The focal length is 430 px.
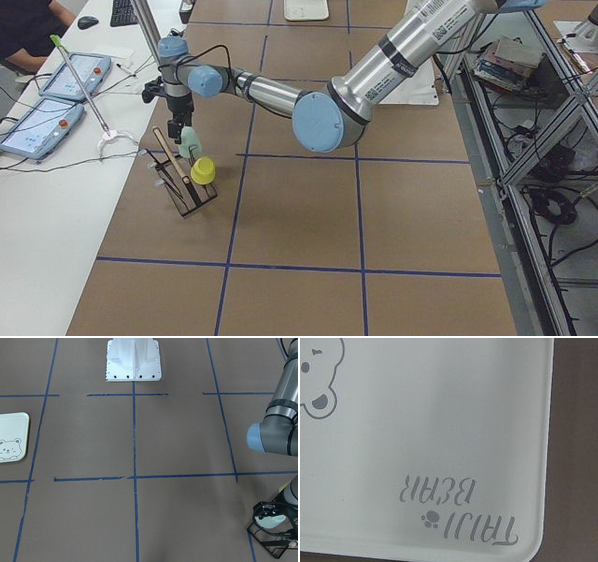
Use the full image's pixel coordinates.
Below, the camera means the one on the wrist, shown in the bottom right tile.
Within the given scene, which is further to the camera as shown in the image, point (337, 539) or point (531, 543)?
point (337, 539)

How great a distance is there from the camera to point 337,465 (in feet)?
1.266

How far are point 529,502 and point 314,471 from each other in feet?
0.631

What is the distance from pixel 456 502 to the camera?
368 mm

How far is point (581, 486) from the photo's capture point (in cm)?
35.1

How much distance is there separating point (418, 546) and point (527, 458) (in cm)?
12.0

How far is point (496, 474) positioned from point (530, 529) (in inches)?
2.10

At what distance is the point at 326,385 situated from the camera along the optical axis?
15.25 inches

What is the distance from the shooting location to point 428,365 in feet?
1.217

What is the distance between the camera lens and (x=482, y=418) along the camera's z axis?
14.30 inches

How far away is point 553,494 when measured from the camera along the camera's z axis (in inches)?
13.96

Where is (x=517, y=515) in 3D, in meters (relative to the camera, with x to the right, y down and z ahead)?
(0.057, 0.055, 0.359)

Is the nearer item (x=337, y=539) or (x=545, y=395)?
(x=545, y=395)

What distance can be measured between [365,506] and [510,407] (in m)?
0.154

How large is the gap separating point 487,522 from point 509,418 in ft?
0.295

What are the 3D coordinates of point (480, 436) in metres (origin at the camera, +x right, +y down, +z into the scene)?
(0.027, -0.011, 0.364)

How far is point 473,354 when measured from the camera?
14.31 inches

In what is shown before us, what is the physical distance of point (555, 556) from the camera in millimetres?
355

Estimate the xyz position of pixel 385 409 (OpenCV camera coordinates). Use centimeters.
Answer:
(-5.6, -3.5, 37.8)

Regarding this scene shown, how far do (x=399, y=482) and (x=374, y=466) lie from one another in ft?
0.088

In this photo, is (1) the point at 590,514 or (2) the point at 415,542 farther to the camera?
(2) the point at 415,542
